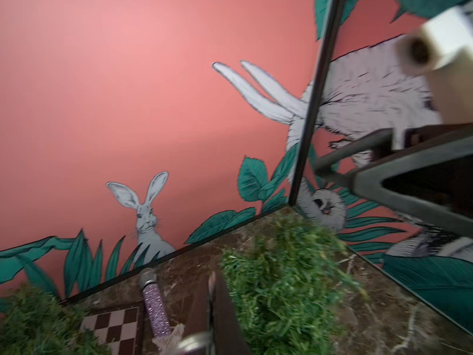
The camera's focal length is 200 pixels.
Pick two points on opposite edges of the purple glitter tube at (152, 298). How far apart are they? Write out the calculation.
Actual span ≈ 16.7 cm
Opposite edges: (144, 269), (163, 335)
Apparent span = sqrt((163 - 144)^2 + (335 - 269)^2) = 69 px
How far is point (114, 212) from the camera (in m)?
0.556
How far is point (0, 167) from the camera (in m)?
0.397
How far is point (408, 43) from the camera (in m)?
0.155
